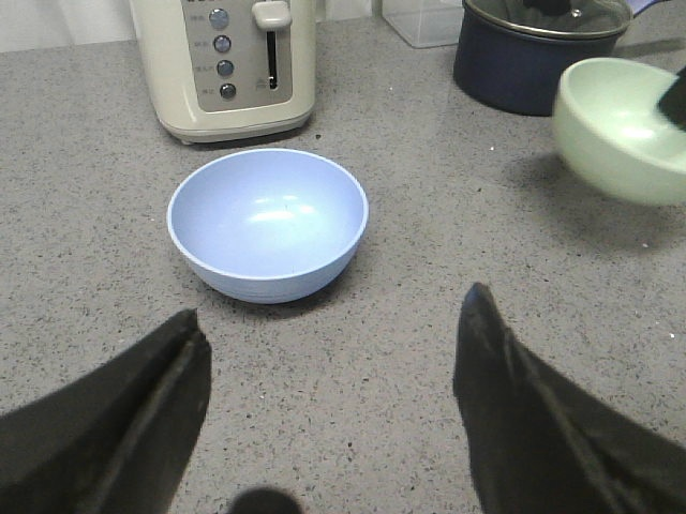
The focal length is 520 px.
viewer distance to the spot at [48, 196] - 43.9 centimetres
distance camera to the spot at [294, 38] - 44.1 centimetres
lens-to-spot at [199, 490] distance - 27.5 centimetres
